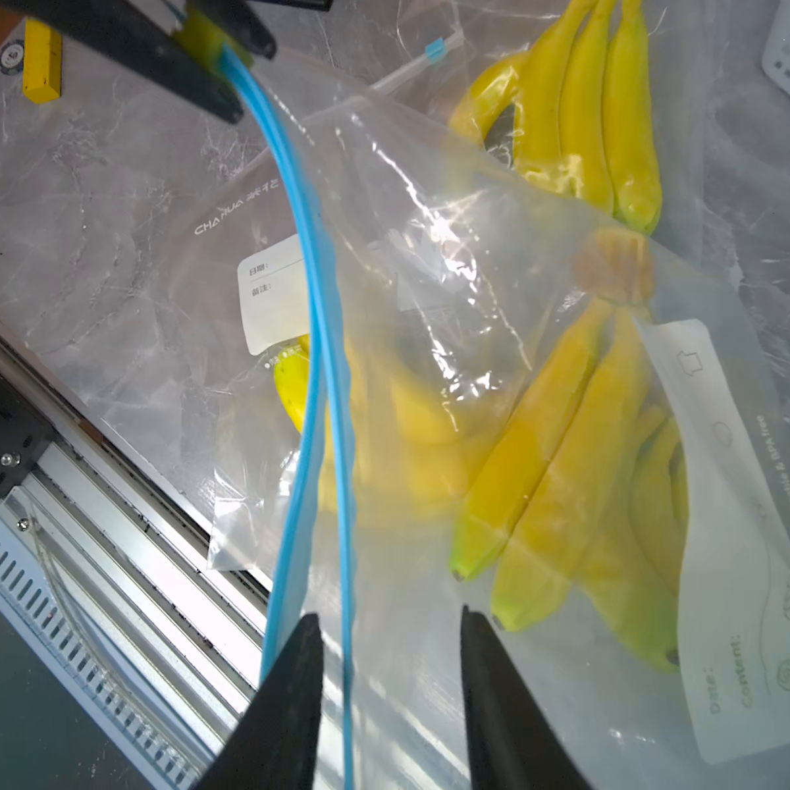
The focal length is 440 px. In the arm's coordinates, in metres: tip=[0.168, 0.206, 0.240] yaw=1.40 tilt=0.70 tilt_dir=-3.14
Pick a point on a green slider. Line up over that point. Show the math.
Green slider: at (202, 35)
Going straight down, the gripper lands at: (442, 537)
Error right in the picture: about -0.030 m
Error up in the picture: about 0.105 m
Picture right, in the arm's axes = (cos(yaw), sin(yaw)) = (cos(1.40), sin(1.40)) = (0.170, 0.985)
Picture up, in the arm's axes = (-sin(yaw), cos(yaw)) = (-0.985, 0.170)
Move = error right * picture right + error up * picture up = -0.030 * (0.170, 0.985) + 0.105 * (-0.985, 0.170) = (-0.109, -0.012) m
New position = tip + move = (0.168, 0.206) + (-0.109, -0.012) = (0.059, 0.194) m
Distance to move = sqrt((-0.109)^2 + (-0.012)^2) = 0.110 m
Lined up to begin with (within 0.02 m)? 0.110 >= 0.02, so no
